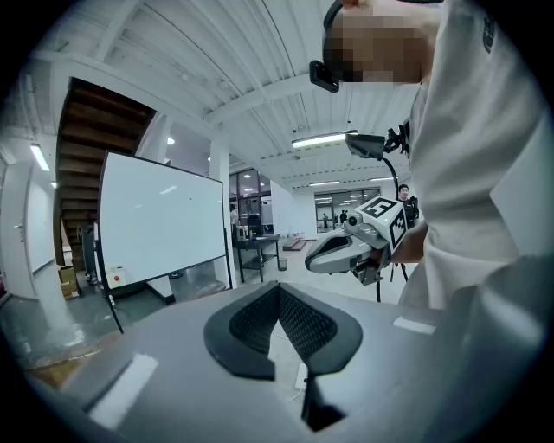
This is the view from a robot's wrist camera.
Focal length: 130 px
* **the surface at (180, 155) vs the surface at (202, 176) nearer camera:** the surface at (202, 176)
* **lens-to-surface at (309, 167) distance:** 3.87 m
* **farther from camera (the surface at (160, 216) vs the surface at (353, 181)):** the surface at (353, 181)
